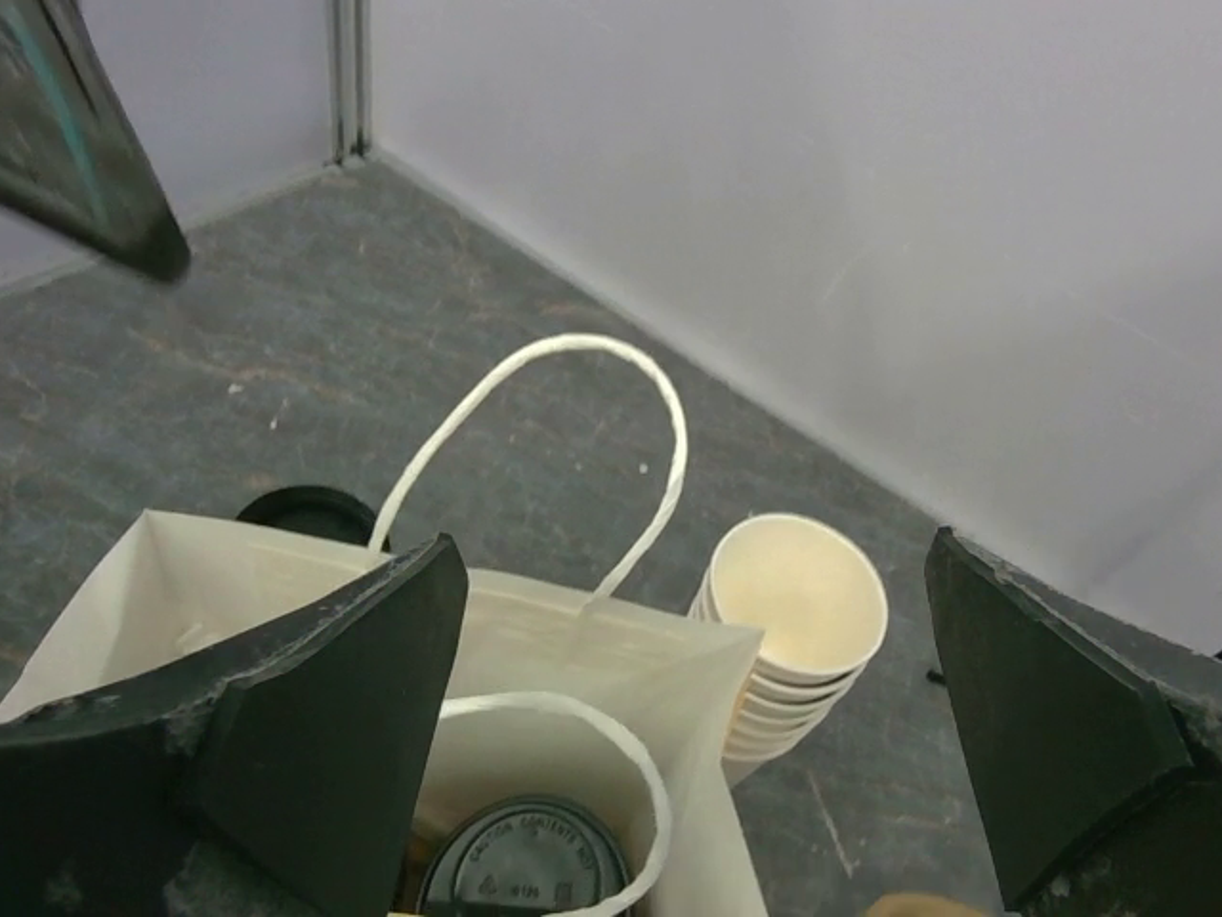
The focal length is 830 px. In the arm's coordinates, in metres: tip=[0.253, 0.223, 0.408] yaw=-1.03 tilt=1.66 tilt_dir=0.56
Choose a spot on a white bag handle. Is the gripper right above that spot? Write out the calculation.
White bag handle: at (568, 342)
Where the gripper would land: below the picture
Offset right in the picture ≈ -0.029 m
Offset up in the picture ≈ 0.121 m
Picture right, in the arm's axes = (cos(yaw), sin(yaw)) = (cos(-1.03), sin(-1.03)) = (0.515, -0.857)
Picture up, in the arm's axes = (-sin(yaw), cos(yaw)) = (0.857, 0.515)
Move = offset right × picture right + offset up × picture up = -0.029 × (0.515, -0.857) + 0.121 × (0.857, 0.515) = (0.089, 0.087) m
Target = tip + move = (0.253, 0.223) + (0.089, 0.087) = (0.342, 0.310) m
Distance to move = √(0.089² + 0.087²) = 0.124 m
Lined up (within 0.02 m)? 0.124 ≥ 0.02, so no
